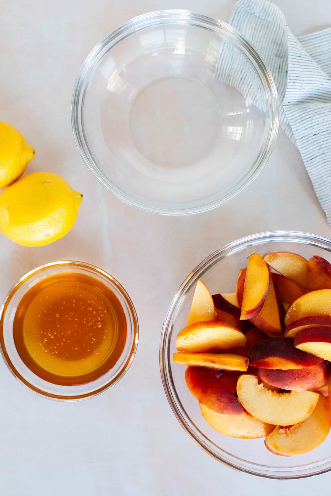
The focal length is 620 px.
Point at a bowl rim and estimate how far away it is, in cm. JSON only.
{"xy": [159, 21], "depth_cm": 54.3}
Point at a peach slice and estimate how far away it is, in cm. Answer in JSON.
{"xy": [274, 401], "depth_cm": 47.9}
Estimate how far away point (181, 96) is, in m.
0.565
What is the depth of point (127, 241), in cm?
55.9
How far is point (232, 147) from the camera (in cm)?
56.8
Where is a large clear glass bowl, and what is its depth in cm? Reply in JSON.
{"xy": [174, 112], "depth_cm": 56.0}
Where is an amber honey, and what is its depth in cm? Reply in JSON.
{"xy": [69, 329], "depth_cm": 55.0}
